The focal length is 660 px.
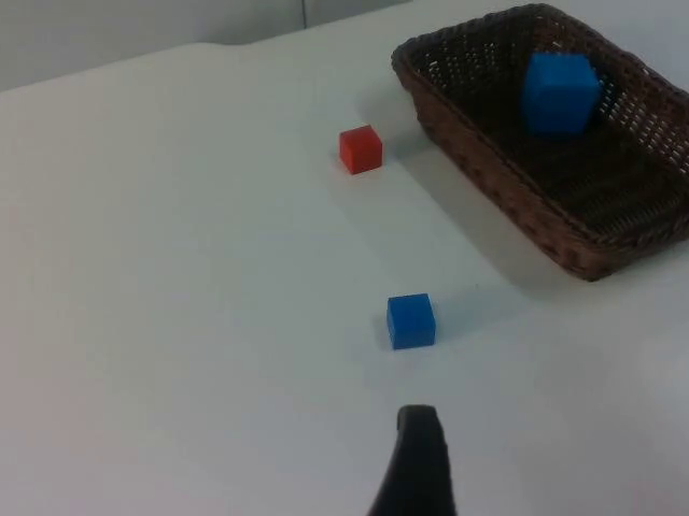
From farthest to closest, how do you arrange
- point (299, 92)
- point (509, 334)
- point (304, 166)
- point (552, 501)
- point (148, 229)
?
point (299, 92)
point (304, 166)
point (148, 229)
point (509, 334)
point (552, 501)

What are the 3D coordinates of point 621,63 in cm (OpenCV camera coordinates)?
(23.6, -17.8, 57.6)

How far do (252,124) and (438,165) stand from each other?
0.18m

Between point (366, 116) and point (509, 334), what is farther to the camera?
point (366, 116)

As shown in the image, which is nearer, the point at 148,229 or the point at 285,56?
the point at 148,229

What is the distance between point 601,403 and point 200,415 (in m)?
0.26

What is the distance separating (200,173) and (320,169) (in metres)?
0.11

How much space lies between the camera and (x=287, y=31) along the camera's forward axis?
2.528 feet

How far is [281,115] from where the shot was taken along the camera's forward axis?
25.33 inches

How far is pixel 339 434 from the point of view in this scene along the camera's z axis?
1.393ft

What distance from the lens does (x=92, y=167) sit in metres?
0.60

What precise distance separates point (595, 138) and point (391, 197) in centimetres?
19.3

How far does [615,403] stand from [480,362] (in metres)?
0.09

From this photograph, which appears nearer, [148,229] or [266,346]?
[266,346]

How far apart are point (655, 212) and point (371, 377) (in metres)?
0.27

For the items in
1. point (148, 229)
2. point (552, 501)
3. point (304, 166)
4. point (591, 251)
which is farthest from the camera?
point (304, 166)

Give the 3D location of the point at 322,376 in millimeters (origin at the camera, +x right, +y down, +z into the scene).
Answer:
(-18, 74, 452)

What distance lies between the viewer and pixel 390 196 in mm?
569

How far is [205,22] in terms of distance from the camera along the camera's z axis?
717 mm

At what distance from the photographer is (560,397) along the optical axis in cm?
44.0

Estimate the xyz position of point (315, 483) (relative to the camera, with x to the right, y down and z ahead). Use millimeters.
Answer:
(-20, 130, 405)

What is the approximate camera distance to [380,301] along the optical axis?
49.5 cm

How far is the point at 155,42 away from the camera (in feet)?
2.33
